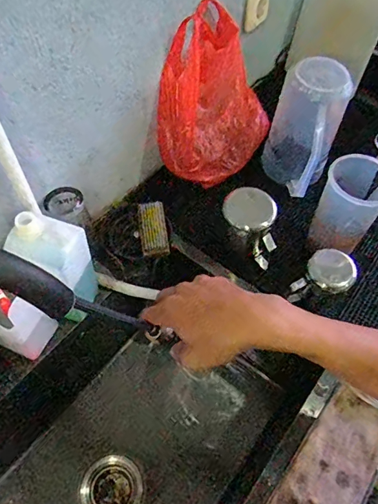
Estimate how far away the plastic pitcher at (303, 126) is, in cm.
79.8
